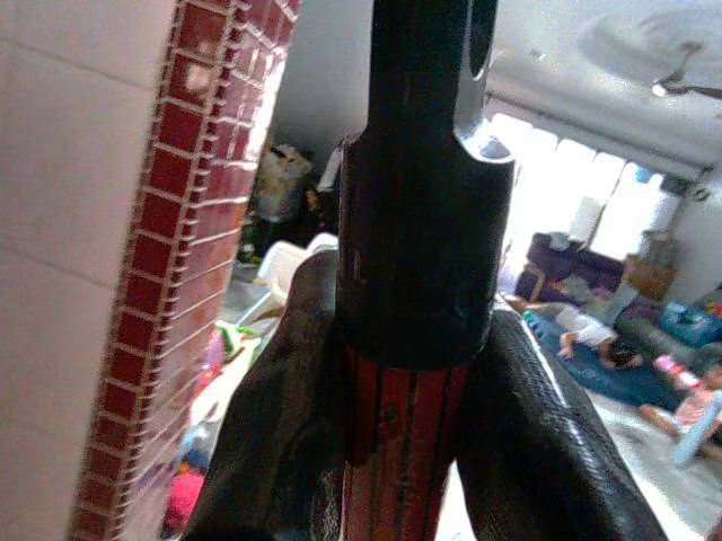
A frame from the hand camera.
Given pixel column 415, row 433 and pixel column 117, row 71, return the one closer to the camera. Answer: pixel column 415, row 433
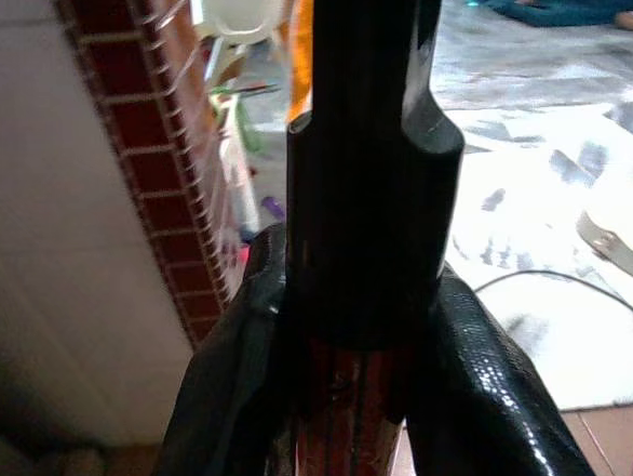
Given pixel column 212, row 289 and pixel column 358, row 420, return the one closer to the camera. Answer: pixel column 358, row 420
